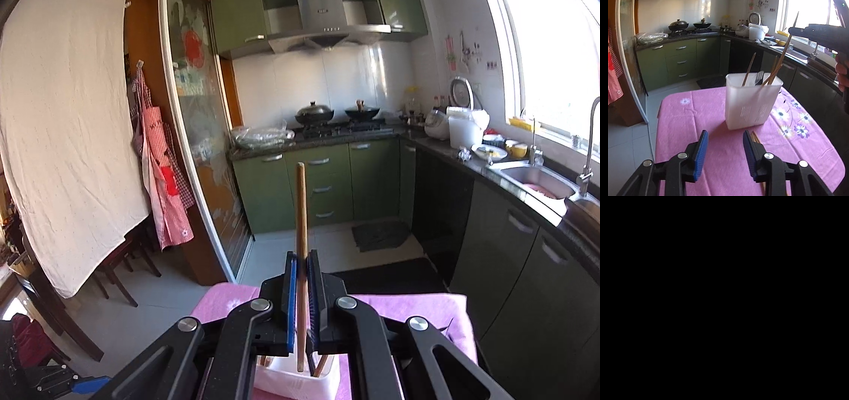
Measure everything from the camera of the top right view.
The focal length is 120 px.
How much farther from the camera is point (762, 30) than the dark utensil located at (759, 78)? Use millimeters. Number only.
906
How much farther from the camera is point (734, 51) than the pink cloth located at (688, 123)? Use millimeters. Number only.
1155
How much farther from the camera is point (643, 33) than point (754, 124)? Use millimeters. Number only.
752
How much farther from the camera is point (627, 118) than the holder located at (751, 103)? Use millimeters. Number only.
688
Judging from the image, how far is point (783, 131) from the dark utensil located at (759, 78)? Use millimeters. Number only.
199
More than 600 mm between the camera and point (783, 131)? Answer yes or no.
no
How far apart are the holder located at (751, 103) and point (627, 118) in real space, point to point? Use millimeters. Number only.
1420
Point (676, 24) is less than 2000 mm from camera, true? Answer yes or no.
yes
